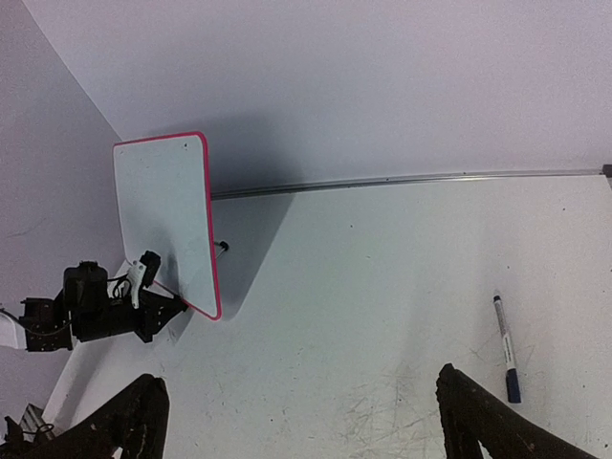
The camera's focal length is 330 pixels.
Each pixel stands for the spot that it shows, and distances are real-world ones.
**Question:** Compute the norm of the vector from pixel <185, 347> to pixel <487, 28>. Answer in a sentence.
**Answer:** That's roughly 70.4 centimeters.

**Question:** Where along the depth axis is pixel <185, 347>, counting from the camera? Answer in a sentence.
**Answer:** Pixel <185, 347> sits about 54.2 centimeters away.

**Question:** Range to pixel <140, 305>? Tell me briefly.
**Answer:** 49.9 centimeters or so.

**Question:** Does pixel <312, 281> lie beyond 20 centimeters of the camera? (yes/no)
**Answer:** yes

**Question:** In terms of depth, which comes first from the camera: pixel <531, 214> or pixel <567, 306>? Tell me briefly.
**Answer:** Should be pixel <567, 306>.

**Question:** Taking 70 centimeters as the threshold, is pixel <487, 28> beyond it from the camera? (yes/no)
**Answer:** no

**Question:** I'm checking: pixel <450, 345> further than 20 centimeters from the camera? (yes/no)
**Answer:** yes

